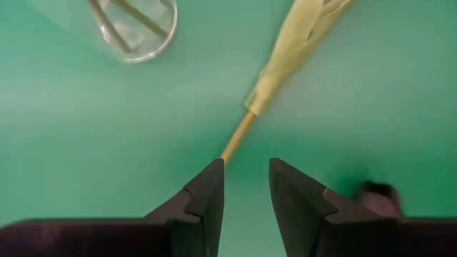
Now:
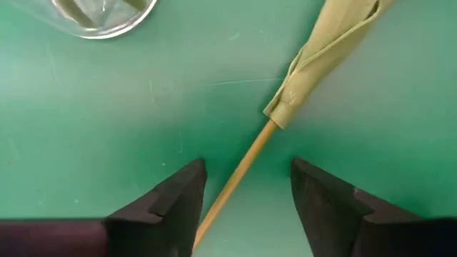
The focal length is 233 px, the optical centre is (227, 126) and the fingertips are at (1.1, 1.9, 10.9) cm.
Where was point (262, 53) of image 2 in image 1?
[242, 69]
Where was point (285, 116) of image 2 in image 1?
[259, 107]
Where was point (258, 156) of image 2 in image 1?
[240, 141]
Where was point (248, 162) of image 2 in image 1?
[232, 147]
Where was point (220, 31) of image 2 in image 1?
[216, 55]
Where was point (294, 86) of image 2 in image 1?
[264, 86]
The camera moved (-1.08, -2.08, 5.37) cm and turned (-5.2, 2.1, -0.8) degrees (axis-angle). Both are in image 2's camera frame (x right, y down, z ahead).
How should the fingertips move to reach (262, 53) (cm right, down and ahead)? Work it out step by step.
Match in image 1: (242, 69)
Lens distortion: small
Corrected for the turn = (242, 69) rotated by (5.2, -2.1, 0.8) degrees = (235, 46)
Shift in x = 235 - 262 = -27 px
Pixels from centre = 235 - 227 = 8 px
Depth = (focal length * move right - pixels from centre * move ahead) / shift = (233 * (-1.08) - 8 * 5.37) / (-27) = (-251.64 - 42.96) / (-27) = -294.6 / (-27) = 10.9 cm
Right of the camera = (x - centre x) * depth / focal length = (262 - 227) * 10.9 / 233 = 1.6 cm
Down from the camera = (y - centre y) * depth / focal length = (53 - 126) * 10.9 / 233 = -3.4 cm
From the fingertips = (right, down, depth) - fingertips = (1.6, -3.4, 10.9) - (1.1, 1.9, 10.9) = (0.5, -5.3, 0.0) cm
Between the fingers? no
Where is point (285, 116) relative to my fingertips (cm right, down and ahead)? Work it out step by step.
Match in image 1: (259, 107)
Lens distortion: small
Corrected for the turn = (259, 107) rotated by (5.2, -2.1, 0.8) degrees = (251, 86)
Shift in x = 251 - 285 = -34 px
Pixels from centre = 251 - 227 = 24 px
Depth = (focal length * move right - pixels from centre * move ahead) / shift = (233 * (-1.08) - 24 * 5.37) / (-34) = (-251.64 - 128.88) / (-34) = -380.52 / (-34) = 11.2 cm
Right of the camera = (x - centre x) * depth / focal length = (285 - 227) * 11.2 / 233 = 2.8 cm
Down from the camera = (y - centre y) * depth / focal length = (116 - 126) * 11.2 / 233 = -0.5 cm
From the fingertips = (right, down, depth) - fingertips = (2.8, -0.5, 11.2) - (1.1, 1.9, 10.9) = (1.7, -2.4, 0.3) cm
Between the fingers? no
